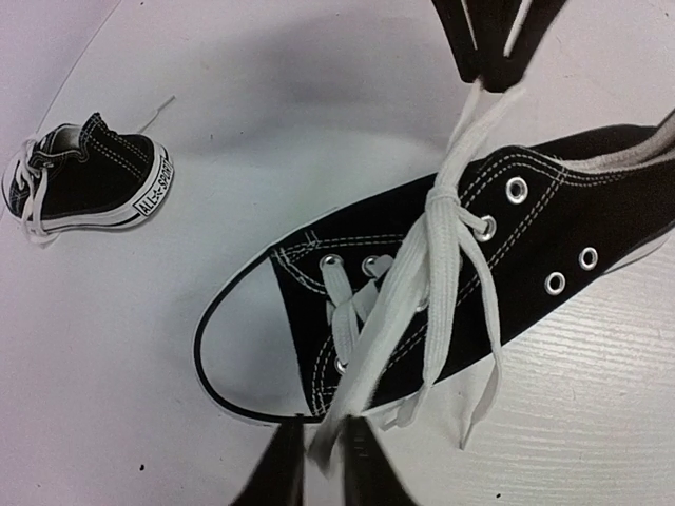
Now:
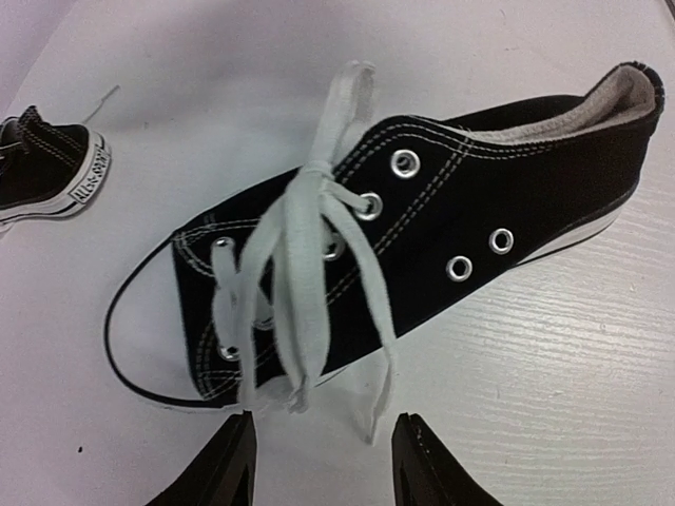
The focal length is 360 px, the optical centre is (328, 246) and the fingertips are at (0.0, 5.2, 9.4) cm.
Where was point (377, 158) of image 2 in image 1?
[494, 185]
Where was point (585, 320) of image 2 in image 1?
[645, 328]
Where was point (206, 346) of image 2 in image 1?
[322, 362]
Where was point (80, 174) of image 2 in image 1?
[146, 185]
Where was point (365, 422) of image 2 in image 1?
[458, 428]
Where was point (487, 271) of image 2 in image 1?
[575, 285]
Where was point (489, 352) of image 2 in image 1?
[566, 358]
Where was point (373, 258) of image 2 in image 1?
[490, 276]
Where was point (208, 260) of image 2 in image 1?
[318, 278]
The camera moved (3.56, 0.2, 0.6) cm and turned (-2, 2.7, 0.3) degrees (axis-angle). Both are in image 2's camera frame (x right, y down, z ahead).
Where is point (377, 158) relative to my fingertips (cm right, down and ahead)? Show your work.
Match in image 1: (494, 185)
Lens distortion: too large to triangulate
Depth ≈ 10.7 cm
Right of the camera = (x − centre x) × depth ÷ focal length = (377 − 328) × 10.7 ÷ 360 = 1.5 cm
Down from the camera = (y − centre y) × depth ÷ focal length = (158 − 246) × 10.7 ÷ 360 = -2.6 cm
From the fingertips = (right, down, depth) − fingertips = (1.5, -2.6, 10.7) − (0.0, 5.2, 9.4) = (1.5, -7.8, 1.3) cm
Would closing now pinch that exact spot? no
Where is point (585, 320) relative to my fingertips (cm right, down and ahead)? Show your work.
Match in image 1: (645, 328)
Lens distortion: too large to triangulate
Depth ≈ 12.6 cm
Right of the camera ≈ 11.2 cm
Down from the camera ≈ 3.2 cm
From the fingertips = (right, down, depth) − fingertips = (11.2, 3.2, 12.6) − (0.0, 5.2, 9.4) = (11.2, -2.0, 3.2) cm
Would closing now pinch that exact spot? no
